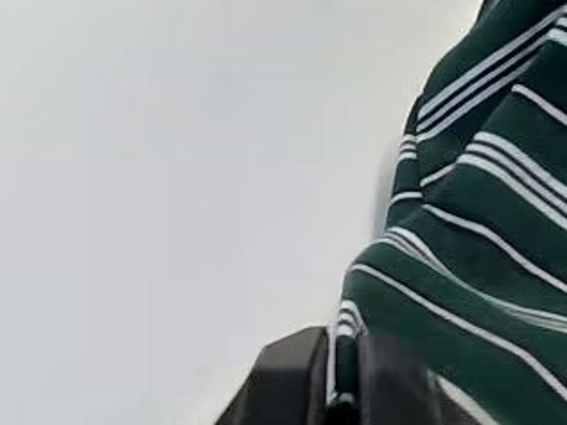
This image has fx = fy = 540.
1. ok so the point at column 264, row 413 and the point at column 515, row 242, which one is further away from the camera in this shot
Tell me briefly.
The point at column 515, row 242.
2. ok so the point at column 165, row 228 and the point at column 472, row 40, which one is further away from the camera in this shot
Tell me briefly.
The point at column 472, row 40.
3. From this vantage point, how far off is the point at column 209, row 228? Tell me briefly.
Looks like 0.146 m.
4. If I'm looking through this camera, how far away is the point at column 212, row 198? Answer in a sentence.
It's about 0.152 m away.
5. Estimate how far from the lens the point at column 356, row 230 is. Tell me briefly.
Roughly 0.155 m from the viewpoint.
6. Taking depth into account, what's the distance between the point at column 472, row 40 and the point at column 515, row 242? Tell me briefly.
Just about 0.065 m.
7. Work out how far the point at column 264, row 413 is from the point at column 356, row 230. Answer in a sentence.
I get 0.095 m.
